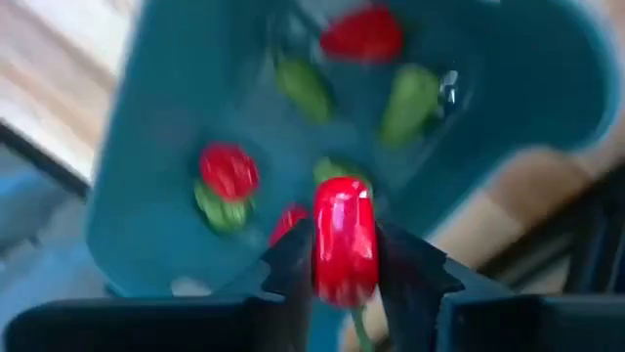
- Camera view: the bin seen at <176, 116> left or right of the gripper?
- Left.
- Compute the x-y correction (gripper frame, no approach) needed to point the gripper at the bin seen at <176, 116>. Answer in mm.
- 85 mm left; 27 mm up.
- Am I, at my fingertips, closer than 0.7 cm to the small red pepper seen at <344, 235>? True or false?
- False.
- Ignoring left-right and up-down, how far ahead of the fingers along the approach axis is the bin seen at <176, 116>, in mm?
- 69 mm.
